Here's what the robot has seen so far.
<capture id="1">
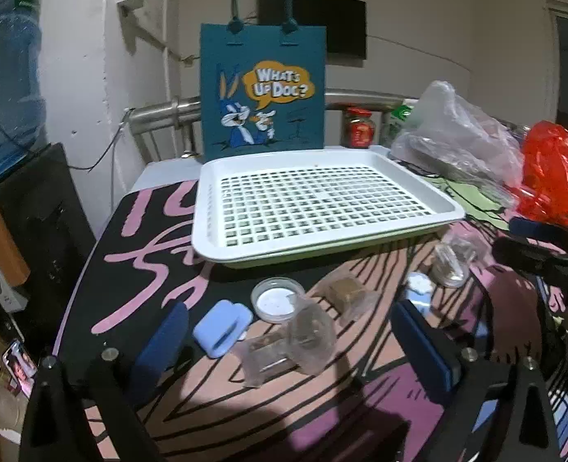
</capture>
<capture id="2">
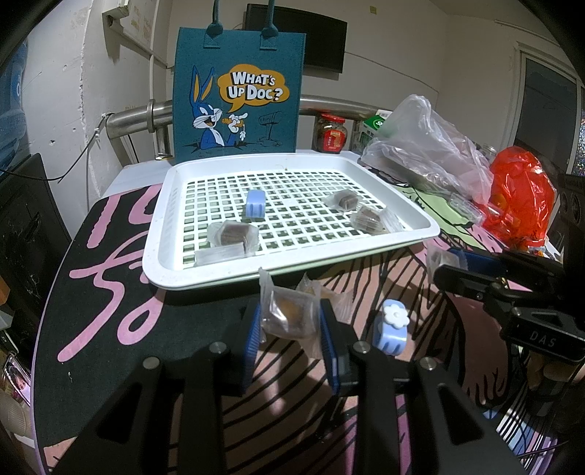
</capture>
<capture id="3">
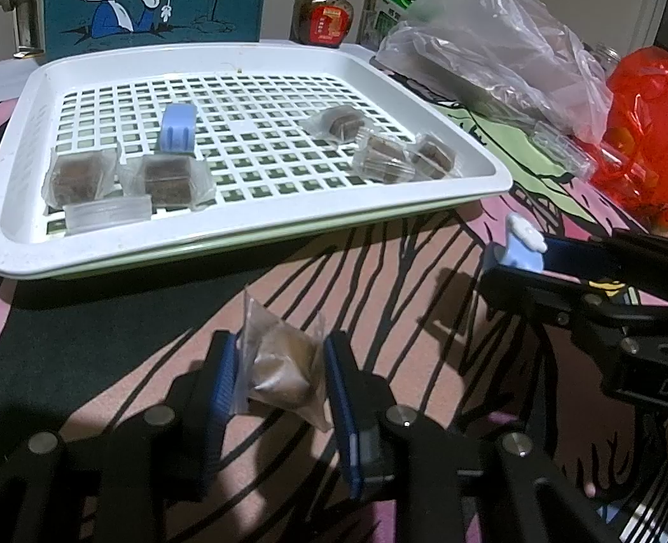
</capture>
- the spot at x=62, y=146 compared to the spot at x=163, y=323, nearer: The spot at x=163, y=323
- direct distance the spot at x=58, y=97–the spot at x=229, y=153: 17 centimetres
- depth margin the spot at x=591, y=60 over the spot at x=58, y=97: 10 centimetres
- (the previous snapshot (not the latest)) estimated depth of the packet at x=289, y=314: 11 centimetres
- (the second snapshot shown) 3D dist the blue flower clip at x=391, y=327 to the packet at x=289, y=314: 8 centimetres
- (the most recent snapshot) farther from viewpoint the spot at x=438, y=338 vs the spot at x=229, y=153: The spot at x=229, y=153
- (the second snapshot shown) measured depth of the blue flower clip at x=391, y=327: 14 centimetres
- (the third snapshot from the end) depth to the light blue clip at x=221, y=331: 15 centimetres
